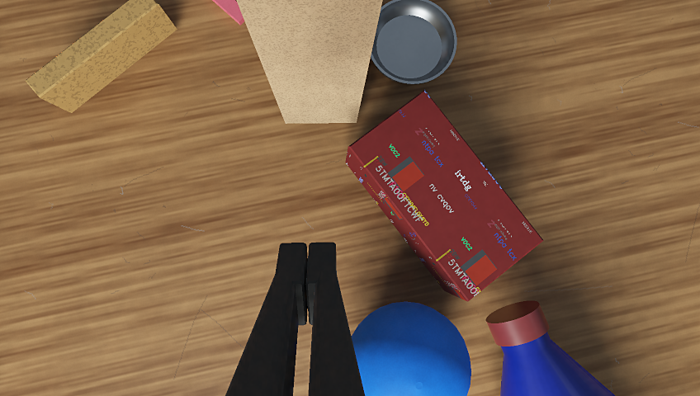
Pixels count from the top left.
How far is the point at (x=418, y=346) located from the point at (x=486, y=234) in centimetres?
6.7
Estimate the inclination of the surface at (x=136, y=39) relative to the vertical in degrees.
0
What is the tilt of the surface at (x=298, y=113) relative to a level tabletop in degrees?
90
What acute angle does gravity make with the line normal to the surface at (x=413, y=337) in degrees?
37
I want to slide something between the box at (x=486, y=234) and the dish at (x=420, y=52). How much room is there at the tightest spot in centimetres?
1.6
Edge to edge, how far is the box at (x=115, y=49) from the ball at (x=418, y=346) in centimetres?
21.0
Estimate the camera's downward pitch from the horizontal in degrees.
84
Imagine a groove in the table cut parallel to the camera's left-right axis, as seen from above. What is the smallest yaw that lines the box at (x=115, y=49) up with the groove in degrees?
42
